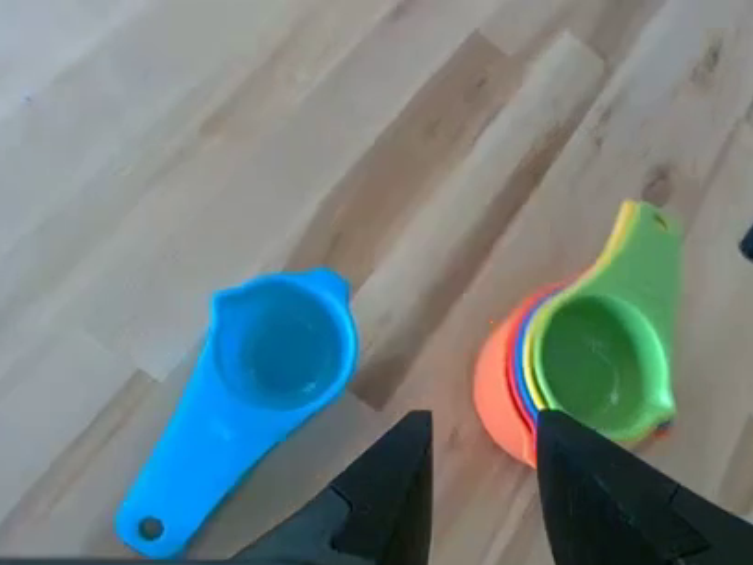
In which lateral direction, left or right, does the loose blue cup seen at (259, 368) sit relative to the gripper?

Left

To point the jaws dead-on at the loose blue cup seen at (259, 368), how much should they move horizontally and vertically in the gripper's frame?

Left: 9.3 cm, down: 5.3 cm

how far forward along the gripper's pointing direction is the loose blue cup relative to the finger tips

Approx. 15.7 cm

